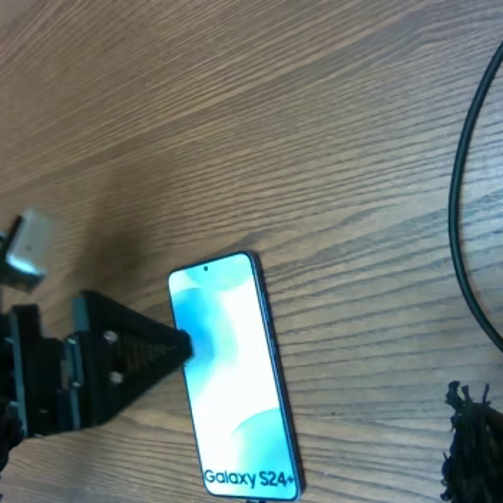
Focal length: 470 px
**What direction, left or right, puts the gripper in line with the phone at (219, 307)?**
left

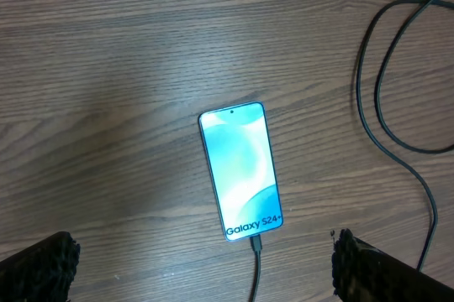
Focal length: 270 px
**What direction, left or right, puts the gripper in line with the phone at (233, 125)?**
right

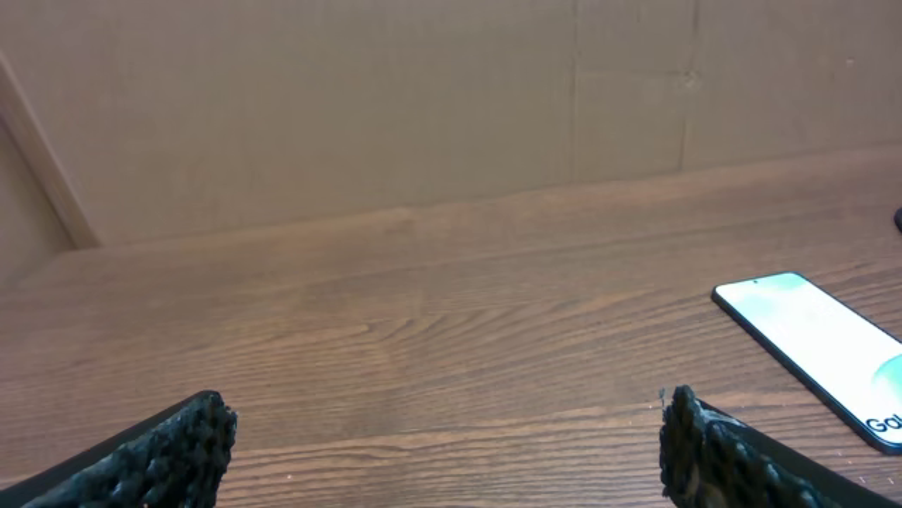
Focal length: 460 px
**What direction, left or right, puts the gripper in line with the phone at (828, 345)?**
right

